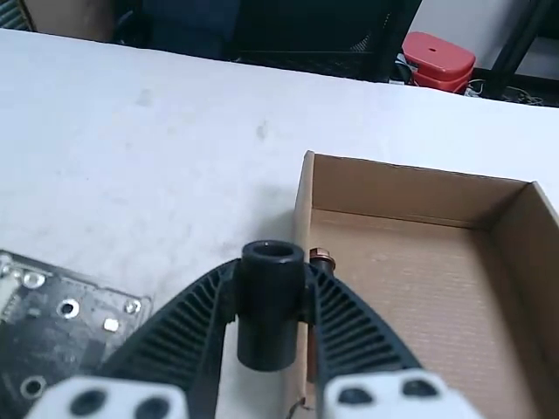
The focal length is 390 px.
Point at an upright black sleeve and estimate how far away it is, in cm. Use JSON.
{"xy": [270, 314], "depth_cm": 11.9}
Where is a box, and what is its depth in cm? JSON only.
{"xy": [420, 188], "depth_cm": 25.9}
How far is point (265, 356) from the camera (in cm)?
12.3
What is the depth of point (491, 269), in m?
0.26
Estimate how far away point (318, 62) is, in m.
0.76
